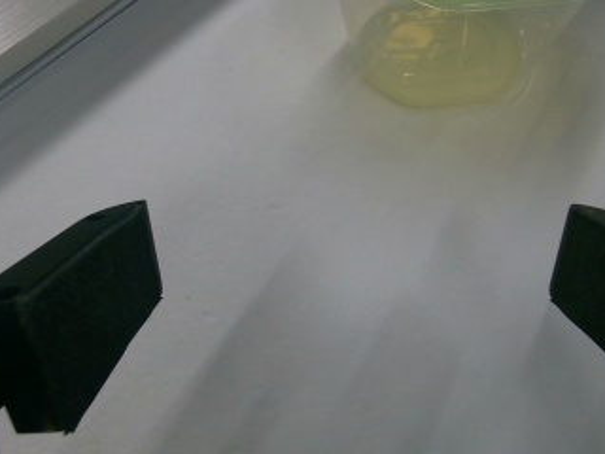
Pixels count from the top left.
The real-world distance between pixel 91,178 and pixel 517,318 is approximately 0.158 m.
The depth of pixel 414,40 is 0.180 m.
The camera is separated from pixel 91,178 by 0.162 m.
